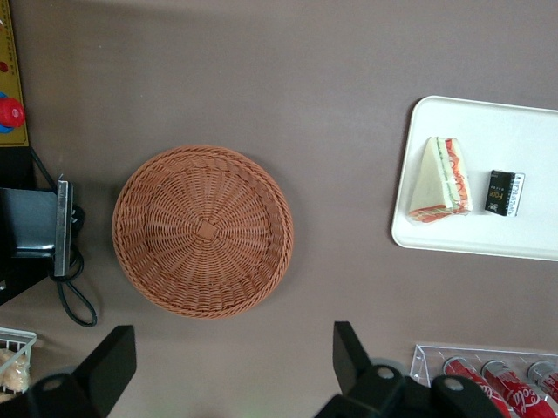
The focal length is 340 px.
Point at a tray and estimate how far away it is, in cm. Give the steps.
Pixel: (488, 239)
Opposite edges: (473, 254), (487, 103)
Span in the image = √((487 − 473)² + (254 − 103)²) = 152 px
True span ≈ 27.1 cm
Depth = focal length × true span / span in the image = 340 × 27.1 / 152 = 60.6 cm
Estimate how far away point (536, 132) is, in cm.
58.5
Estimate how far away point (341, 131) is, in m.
0.573
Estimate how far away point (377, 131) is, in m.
0.576
